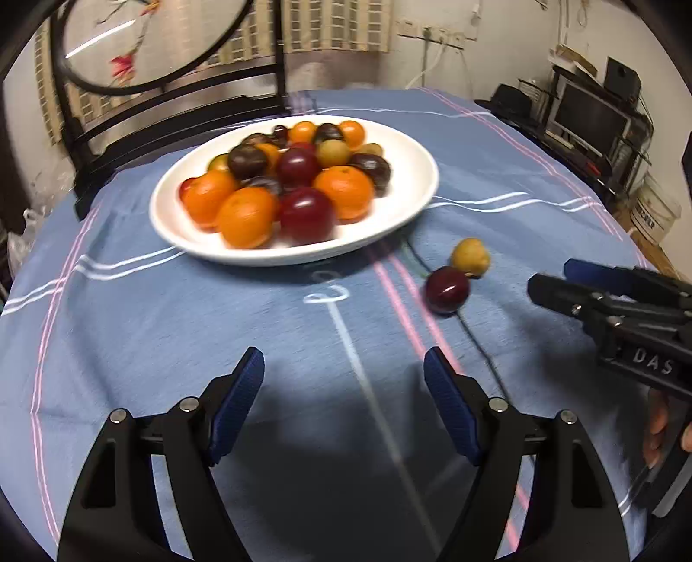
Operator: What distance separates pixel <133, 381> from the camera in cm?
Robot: 11.7
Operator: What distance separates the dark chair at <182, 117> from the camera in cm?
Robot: 27.2
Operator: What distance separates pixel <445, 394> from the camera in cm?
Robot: 8.8
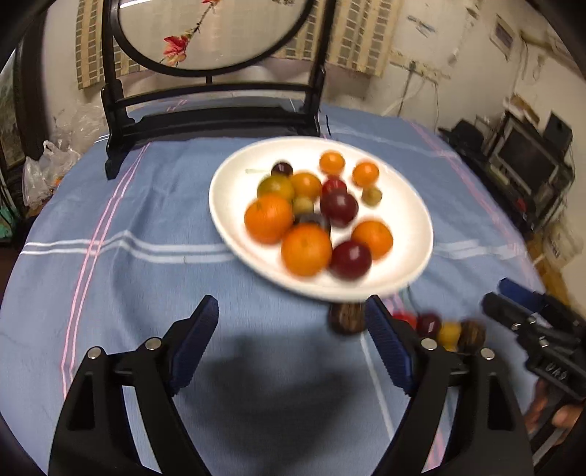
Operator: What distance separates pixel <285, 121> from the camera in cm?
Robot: 33.9
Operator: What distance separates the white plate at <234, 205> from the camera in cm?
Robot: 23.5
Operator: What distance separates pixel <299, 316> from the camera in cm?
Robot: 17.9
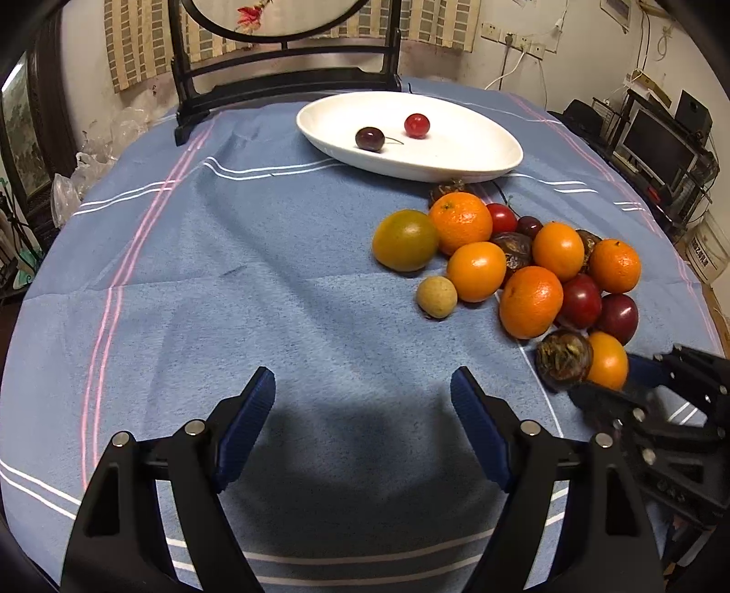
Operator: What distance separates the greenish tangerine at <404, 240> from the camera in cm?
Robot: 15.5
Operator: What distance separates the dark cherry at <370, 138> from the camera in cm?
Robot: 23.6
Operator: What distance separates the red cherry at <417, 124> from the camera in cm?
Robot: 27.1
